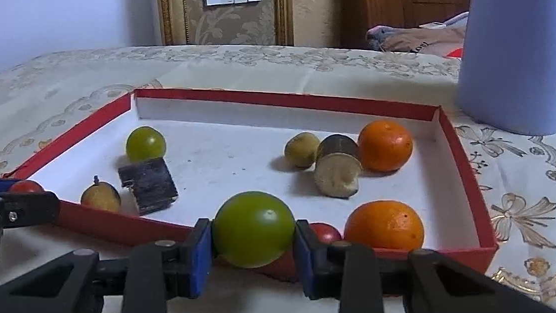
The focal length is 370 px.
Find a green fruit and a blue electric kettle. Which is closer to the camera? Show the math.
Green fruit: at (252, 226), depth ≈ 13.1 cm
Blue electric kettle: at (522, 61), depth ≈ 31.5 cm
Comparison: 13.1 < 31.5
Closer: green fruit
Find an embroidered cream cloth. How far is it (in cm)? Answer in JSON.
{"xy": [553, 217], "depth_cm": 20.7}
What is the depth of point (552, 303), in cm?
14.5
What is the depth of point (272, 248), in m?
0.133
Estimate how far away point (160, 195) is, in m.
0.247
